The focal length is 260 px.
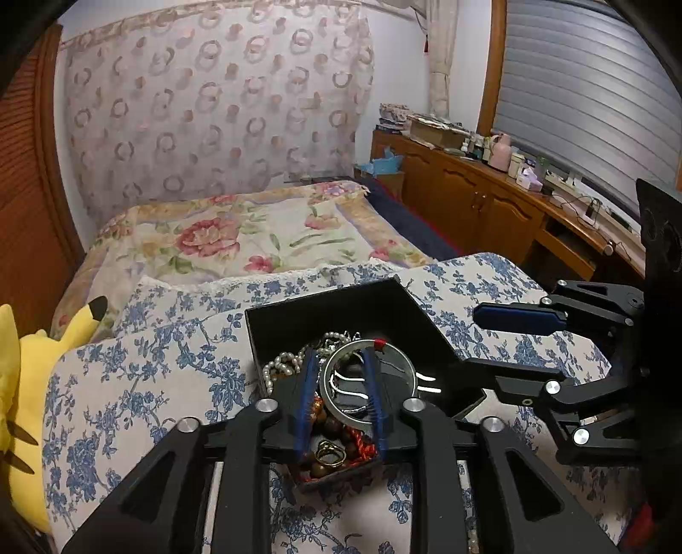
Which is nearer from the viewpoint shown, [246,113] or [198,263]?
[198,263]

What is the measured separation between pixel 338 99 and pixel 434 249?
1482 mm

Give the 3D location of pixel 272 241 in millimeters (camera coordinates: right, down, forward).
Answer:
(-236, -166, 873)

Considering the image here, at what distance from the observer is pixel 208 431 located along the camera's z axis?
6.8cm

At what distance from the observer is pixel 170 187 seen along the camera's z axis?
1.48 metres

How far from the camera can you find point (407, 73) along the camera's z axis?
63.40 inches

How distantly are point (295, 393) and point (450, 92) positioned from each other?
230.5 centimetres

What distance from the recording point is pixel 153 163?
1301mm

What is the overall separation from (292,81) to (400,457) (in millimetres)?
2031

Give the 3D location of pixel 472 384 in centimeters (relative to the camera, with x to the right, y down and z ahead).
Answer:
(6.5, 4.6, 11.1)

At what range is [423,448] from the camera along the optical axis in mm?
60

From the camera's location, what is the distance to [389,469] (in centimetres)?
15.3

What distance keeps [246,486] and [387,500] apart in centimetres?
14.2

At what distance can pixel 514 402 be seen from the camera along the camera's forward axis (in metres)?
0.09

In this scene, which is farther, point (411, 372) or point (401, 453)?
point (411, 372)

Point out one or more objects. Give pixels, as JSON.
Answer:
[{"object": "gold ring", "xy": [329, 453]}]

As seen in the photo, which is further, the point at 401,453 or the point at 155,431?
the point at 155,431

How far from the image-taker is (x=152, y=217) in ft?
2.96
